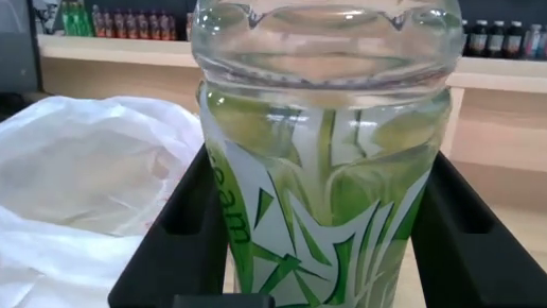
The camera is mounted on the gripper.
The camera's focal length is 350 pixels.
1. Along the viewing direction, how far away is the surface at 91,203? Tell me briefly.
Close to 473 millimetres.
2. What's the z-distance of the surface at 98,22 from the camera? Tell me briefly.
It's about 2039 millimetres away.
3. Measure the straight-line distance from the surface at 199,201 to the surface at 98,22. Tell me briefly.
About 2321 millimetres, straight-line.
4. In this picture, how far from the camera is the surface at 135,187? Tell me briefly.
Close to 515 millimetres.
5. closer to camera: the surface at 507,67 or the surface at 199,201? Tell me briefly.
I'd say the surface at 199,201.
